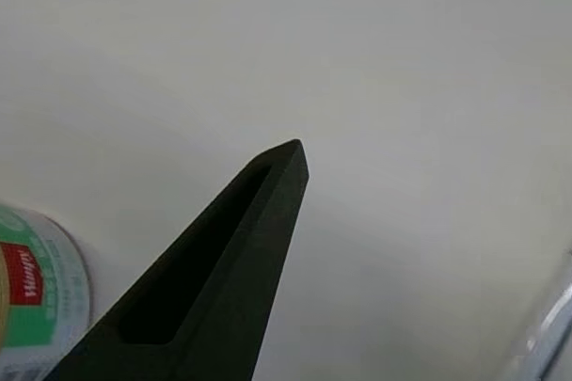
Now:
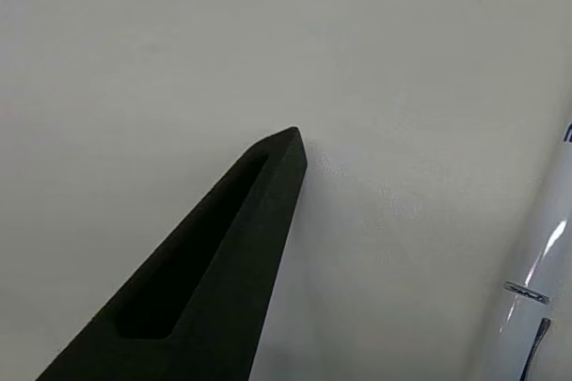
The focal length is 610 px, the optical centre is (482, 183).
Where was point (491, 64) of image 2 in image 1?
[546, 110]
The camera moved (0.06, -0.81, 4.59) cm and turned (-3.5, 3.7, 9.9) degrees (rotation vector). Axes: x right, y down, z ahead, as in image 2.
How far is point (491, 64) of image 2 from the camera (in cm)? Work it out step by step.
Same point in image 1: (546, 110)
Lens distortion: small
With the camera's turn undone = (546, 110) rotated by (3.5, -3.7, -9.9) degrees = (490, 66)
Parallax in y = 66 − 64 = 2 px, too small to triangulate
Depth ≈ 16.3 cm
